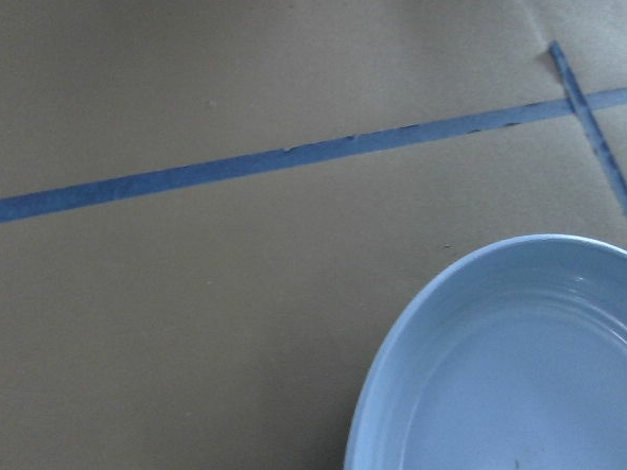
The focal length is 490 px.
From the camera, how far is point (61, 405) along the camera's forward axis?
18.3 cm

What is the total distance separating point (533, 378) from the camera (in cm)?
20.6

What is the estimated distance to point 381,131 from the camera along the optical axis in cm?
25.6

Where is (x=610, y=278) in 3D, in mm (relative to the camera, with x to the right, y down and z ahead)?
(124, 18, 206)

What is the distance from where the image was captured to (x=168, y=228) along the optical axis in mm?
214

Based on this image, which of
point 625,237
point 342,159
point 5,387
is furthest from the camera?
point 625,237

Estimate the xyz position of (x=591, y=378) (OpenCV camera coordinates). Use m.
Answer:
(0.119, 0.062, 0.211)

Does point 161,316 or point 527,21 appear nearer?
point 161,316

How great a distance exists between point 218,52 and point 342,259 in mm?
121

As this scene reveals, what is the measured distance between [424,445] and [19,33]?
0.251m

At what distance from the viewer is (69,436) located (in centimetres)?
18.1

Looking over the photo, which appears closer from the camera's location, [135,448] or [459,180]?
[135,448]

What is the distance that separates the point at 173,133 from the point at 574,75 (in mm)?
241

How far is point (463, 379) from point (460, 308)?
29 millimetres

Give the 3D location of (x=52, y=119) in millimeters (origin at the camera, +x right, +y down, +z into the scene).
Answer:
(-115, -51, 217)

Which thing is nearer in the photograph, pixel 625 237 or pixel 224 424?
pixel 224 424

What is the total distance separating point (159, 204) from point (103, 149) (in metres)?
0.035

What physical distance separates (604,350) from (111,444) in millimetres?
206

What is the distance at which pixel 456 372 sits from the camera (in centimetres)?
19.5

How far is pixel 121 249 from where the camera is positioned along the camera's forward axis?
0.206m

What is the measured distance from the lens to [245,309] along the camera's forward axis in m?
0.210

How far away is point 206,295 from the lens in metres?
0.209

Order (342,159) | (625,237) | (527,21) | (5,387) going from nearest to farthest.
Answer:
1. (5,387)
2. (342,159)
3. (625,237)
4. (527,21)
